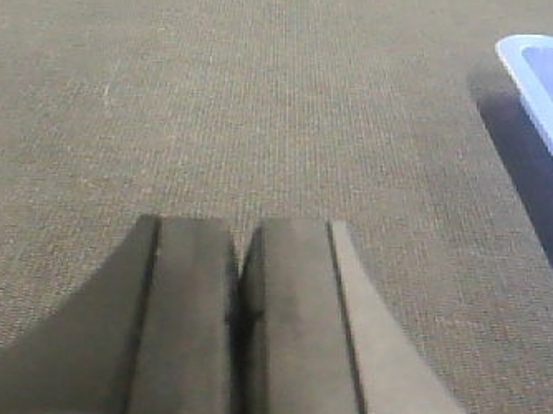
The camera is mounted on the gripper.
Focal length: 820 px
**Point (547, 81) is it farther from camera than point (33, 308)?**
yes

**Please report the distance between the lens and point (7, 305). Give it in m. Number only.**
0.275

**In this photo, does point (110, 37) lie less than 1 meter from the point the shot was taken from?**
yes

**Give me the range from the camera to point (78, 361). Give it in m. Number only.**
0.080

**Distance of point (466, 136) from the lens in m? Number only.**
0.436

